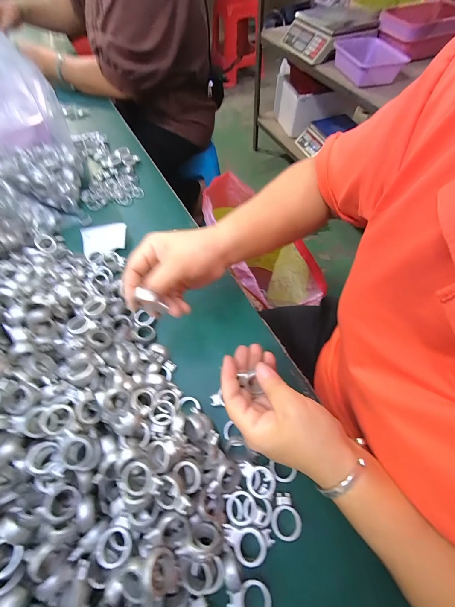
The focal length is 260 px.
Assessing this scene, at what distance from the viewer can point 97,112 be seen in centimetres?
66.0

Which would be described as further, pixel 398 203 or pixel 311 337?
pixel 311 337

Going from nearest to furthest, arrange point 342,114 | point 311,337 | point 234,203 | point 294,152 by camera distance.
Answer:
point 311,337
point 234,203
point 342,114
point 294,152

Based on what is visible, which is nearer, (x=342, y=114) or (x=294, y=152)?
(x=342, y=114)

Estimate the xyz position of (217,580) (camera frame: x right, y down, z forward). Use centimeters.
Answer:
(-0.8, 22.7, 21.0)

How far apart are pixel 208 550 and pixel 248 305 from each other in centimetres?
25.0

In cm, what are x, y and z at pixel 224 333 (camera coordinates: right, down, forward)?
(-0.4, 4.0, 34.4)

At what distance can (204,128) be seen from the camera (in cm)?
88.6

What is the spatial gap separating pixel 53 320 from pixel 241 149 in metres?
1.774

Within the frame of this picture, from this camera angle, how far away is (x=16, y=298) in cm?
30.3

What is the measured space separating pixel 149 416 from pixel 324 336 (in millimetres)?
316

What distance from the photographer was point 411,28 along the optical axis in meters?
0.883

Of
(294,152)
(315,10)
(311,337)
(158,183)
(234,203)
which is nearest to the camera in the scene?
(311,337)

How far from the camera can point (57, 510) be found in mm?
229

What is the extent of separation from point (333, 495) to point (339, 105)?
5.232 feet

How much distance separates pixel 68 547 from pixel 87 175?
57.5 centimetres

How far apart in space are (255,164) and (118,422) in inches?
69.07

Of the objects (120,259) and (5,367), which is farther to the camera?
(120,259)

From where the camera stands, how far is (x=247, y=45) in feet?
6.350

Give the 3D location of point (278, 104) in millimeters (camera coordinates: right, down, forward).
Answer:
(279, -1090, 1401)

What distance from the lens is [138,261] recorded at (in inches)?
10.16

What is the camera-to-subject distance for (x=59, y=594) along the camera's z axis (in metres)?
0.202

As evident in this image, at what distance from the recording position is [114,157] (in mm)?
537
